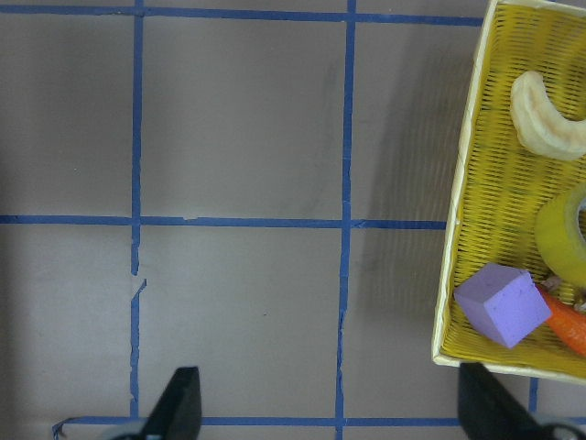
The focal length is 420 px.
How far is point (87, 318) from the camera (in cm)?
49.6
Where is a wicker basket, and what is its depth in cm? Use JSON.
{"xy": [504, 182], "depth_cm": 49.9}
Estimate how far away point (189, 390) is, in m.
0.131
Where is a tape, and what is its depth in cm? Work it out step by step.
Position in the image: (560, 240)
Opposite edges: (560, 194), (560, 277)
Size in pixels = 277 − 194 = 83 px
Physical size ≈ 9.1 cm
Distance from the camera = focal length × physical size ÷ size in pixels = 420 × 9.1 ÷ 83 = 46.0 cm
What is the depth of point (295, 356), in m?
0.504
